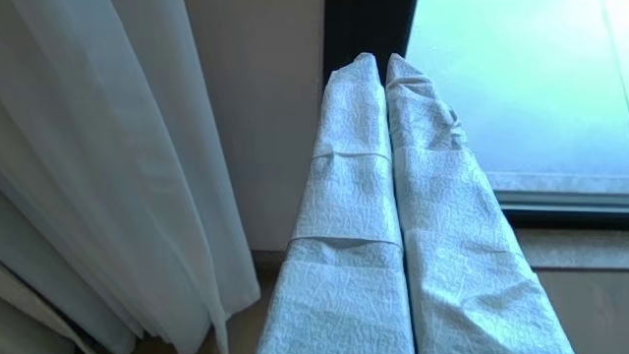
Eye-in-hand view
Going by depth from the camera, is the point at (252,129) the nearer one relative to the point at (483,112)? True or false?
true
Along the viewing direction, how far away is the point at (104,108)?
1.7 feet
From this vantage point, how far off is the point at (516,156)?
4.6 feet
